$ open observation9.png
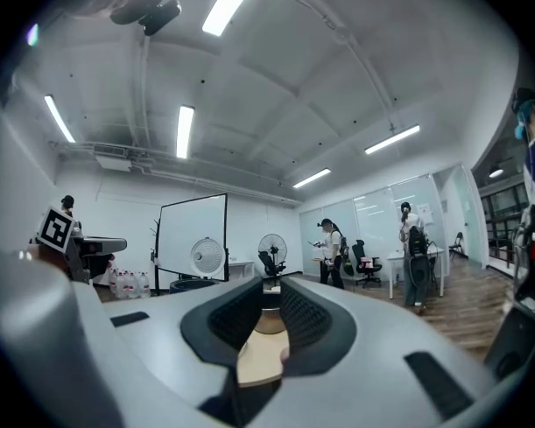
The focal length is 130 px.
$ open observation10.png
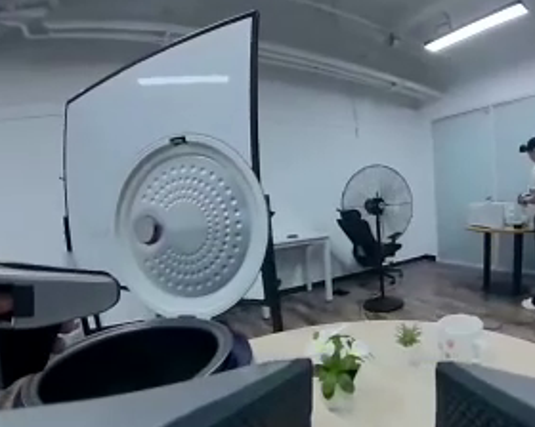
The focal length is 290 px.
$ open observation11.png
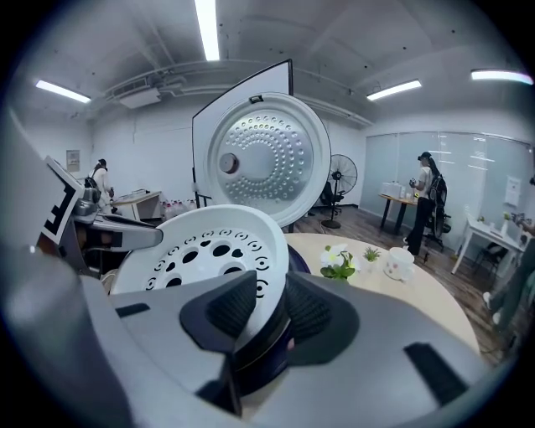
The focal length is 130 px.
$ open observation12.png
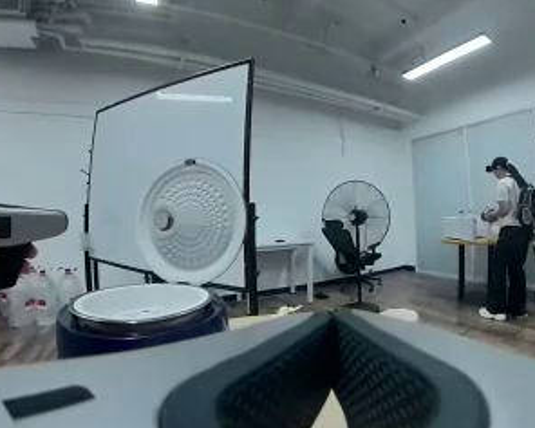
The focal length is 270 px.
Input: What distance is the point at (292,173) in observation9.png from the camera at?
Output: Approximately 4.39m.
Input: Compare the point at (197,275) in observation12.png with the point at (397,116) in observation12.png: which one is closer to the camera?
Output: The point at (197,275) in observation12.png is closer.
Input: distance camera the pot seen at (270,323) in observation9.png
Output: Around 0.48m.
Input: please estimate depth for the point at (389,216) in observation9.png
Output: That's 2.58m.
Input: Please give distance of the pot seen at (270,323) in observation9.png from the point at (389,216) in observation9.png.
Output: About 3.72m apart.
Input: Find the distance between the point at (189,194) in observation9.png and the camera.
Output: It's 3.33m away.
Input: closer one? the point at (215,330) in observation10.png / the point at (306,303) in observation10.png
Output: I'd say the point at (215,330) in observation10.png.
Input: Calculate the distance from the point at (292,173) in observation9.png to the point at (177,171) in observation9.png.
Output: Looks like 3.49m.
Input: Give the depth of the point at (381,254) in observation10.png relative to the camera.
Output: Maybe 2.97m.
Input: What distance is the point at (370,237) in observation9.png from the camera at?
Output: Around 2.93m.
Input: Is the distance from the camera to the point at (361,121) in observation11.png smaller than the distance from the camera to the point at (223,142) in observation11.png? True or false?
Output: false
